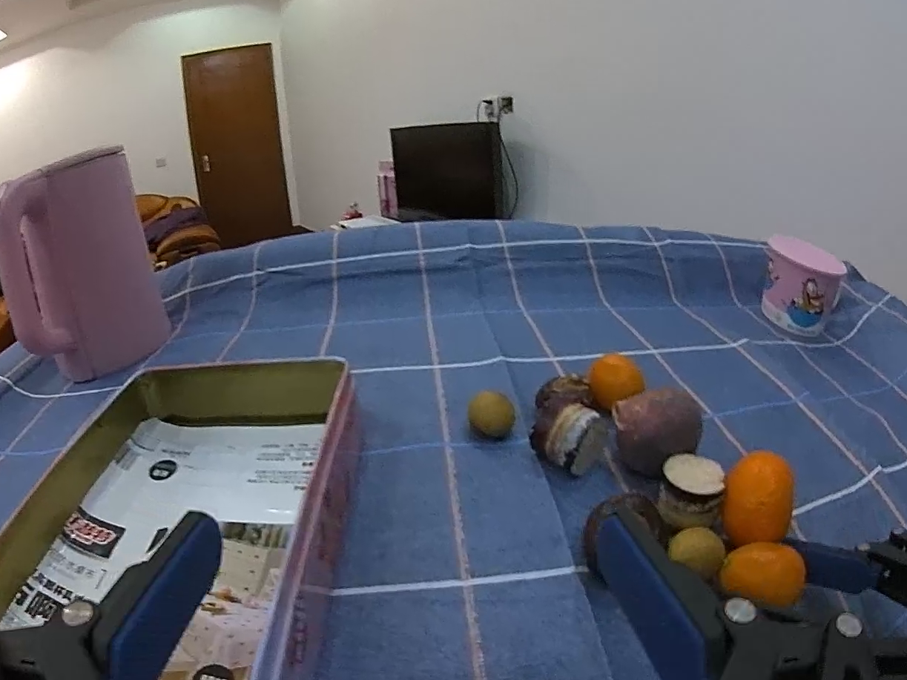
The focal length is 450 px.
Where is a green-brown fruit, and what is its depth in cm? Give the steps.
Location: (492, 412)
Endpoints: (468, 414), (515, 414)
Size in the image = 515 - 468 = 47 px
Physical size ≈ 2.6 cm
Depth = focal length · physical size / size in the image = 450 · 2.6 / 47 = 24.9 cm
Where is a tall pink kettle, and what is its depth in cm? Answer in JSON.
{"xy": [72, 252], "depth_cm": 31.3}
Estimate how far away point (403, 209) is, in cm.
216.1
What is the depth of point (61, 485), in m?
0.184
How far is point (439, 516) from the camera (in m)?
0.208
